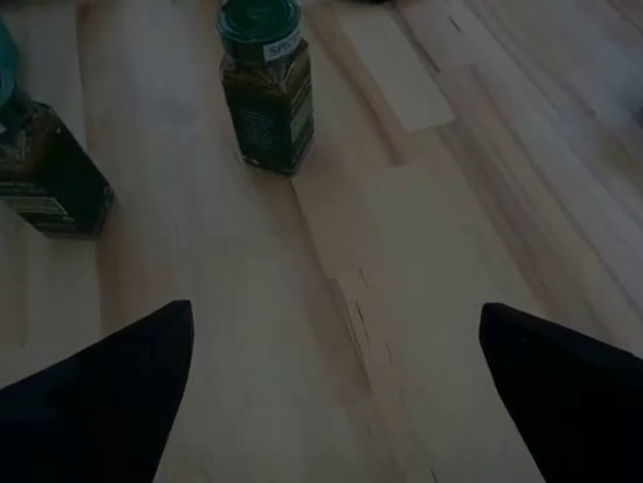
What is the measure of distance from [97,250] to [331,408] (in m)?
0.18

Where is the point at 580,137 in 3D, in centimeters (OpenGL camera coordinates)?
(18.5, 7.4, -31.9)

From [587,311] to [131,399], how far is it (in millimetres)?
259

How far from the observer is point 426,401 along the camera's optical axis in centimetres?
23.2

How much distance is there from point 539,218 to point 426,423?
151 millimetres

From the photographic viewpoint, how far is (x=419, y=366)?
0.24 m

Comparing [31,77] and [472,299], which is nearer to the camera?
[472,299]

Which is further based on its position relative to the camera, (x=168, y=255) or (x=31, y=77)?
(x=31, y=77)

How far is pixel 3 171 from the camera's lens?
0.727 feet

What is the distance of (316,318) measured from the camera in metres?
0.26

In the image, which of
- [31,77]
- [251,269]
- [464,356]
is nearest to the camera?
[464,356]

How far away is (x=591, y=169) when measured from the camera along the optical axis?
0.30 m

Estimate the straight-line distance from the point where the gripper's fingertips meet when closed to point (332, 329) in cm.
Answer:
14.6

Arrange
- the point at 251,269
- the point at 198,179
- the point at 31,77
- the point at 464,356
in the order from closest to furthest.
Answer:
1. the point at 464,356
2. the point at 251,269
3. the point at 198,179
4. the point at 31,77

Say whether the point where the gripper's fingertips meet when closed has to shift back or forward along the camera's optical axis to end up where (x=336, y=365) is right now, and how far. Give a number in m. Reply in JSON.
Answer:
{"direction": "forward", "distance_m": 0.132}

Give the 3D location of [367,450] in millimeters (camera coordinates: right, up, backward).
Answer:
(23, -105, -221)

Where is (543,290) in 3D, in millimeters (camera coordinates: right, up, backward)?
(130, -29, -262)

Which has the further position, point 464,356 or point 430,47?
point 430,47

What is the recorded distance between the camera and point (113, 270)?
0.27 metres

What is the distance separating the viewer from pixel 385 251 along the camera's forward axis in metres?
0.28

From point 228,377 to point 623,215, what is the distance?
266mm

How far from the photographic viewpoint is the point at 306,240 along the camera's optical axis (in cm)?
28.1

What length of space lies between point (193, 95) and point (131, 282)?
0.539ft

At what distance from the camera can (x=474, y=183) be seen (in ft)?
0.99

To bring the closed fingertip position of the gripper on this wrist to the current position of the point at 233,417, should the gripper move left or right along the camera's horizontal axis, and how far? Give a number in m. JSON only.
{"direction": "left", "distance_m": 0.053}

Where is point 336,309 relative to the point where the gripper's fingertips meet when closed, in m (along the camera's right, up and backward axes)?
(0.003, -0.020, -0.148)

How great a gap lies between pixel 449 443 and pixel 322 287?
0.351 feet
